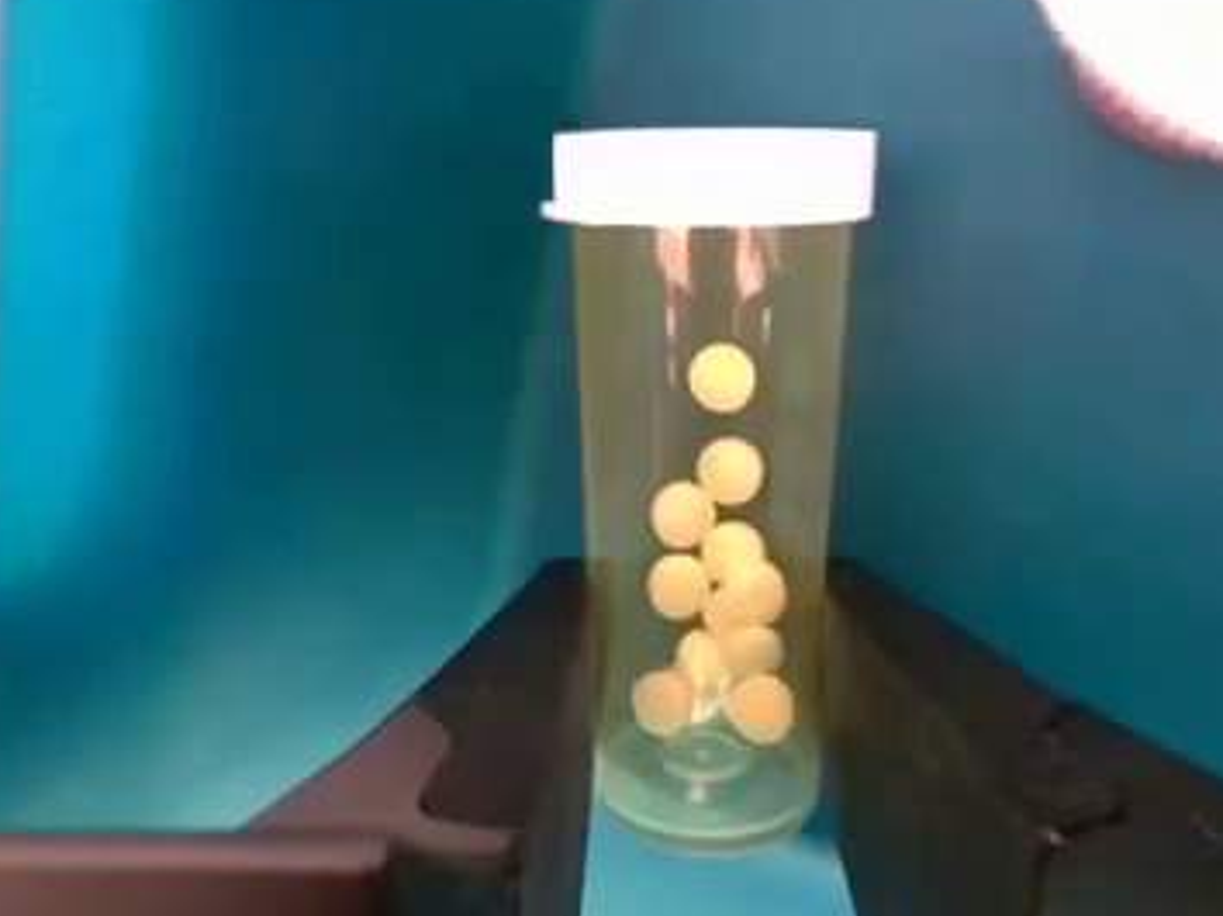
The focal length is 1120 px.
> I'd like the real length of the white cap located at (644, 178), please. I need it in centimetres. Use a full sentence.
In real life, the white cap located at (644, 178) is about 2.3 cm long.
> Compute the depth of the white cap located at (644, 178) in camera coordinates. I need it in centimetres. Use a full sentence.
From the lens, the white cap located at (644, 178) is about 7.9 cm away.
